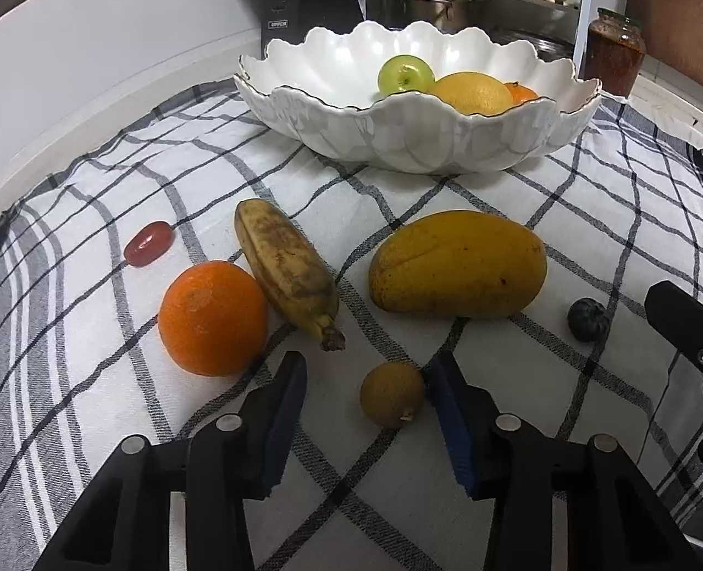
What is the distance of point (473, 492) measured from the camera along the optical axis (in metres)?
0.06

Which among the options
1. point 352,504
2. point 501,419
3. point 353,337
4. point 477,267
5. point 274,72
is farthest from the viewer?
point 274,72

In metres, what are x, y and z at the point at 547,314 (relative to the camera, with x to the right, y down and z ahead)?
(0.090, 0.014, 0.137)

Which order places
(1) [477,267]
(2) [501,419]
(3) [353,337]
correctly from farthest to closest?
(3) [353,337], (1) [477,267], (2) [501,419]

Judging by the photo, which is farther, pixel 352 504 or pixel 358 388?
pixel 358 388

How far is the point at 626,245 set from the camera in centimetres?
16.0

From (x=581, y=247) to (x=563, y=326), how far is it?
0.200ft

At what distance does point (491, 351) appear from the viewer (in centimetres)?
13.0

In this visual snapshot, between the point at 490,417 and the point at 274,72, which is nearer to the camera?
the point at 490,417

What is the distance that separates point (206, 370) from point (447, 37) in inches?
15.35

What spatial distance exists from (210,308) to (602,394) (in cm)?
16.1

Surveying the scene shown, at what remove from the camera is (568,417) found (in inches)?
4.20

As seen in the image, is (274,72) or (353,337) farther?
(274,72)

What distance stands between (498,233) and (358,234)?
2.92 inches

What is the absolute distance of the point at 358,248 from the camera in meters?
0.17

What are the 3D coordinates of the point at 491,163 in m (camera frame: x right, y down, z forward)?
(0.080, -0.069, 0.172)

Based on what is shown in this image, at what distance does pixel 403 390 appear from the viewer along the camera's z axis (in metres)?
0.10

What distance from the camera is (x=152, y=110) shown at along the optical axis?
0.32 metres

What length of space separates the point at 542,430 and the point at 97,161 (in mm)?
443

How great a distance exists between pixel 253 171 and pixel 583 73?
0.54 metres

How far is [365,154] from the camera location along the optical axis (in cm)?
17.8

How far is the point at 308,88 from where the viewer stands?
278 mm

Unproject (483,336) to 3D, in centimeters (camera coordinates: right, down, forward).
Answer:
(5.6, 2.2, 13.4)
